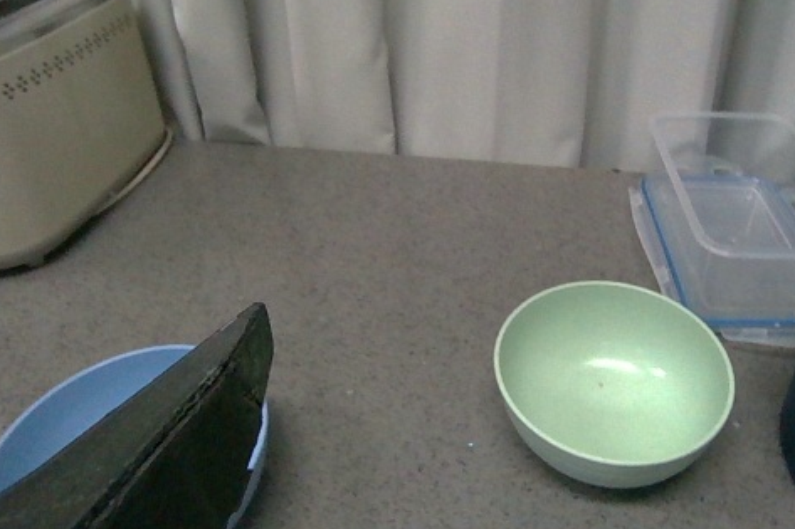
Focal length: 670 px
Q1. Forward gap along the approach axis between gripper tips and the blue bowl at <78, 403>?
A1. approximately 17.9 centimetres

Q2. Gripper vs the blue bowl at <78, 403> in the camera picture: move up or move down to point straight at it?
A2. down

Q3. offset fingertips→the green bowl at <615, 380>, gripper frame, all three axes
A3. right by 7.9 centimetres, down by 26.3 centimetres, forward by 22.9 centimetres

